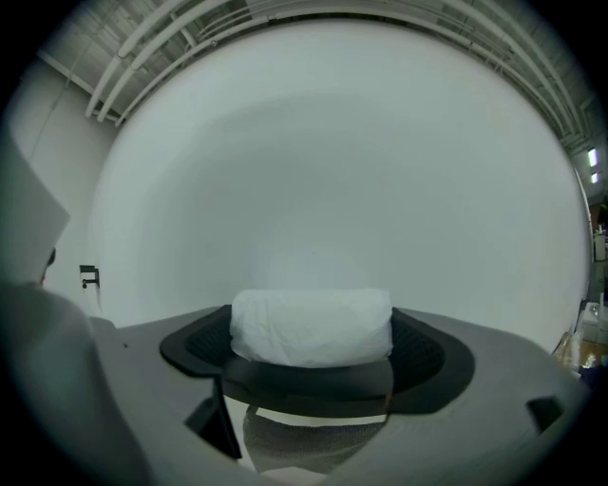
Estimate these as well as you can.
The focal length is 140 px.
Operator: camera to the spot at 185,141 distance pls
Give it in cm. Reply in plain English.
Robot: Looks like 24.9 cm.
Operator: Now find how far the spot at 337,240 is from the spot at 242,280. Give it in cm. Reply in plain English.
Robot: Straight line: 13.4 cm.
Operator: Estimate how far from the lens the spot at 405,154 is. Give it in cm. Reply in plain English.
Robot: It's roughly 17.2 cm from the lens.
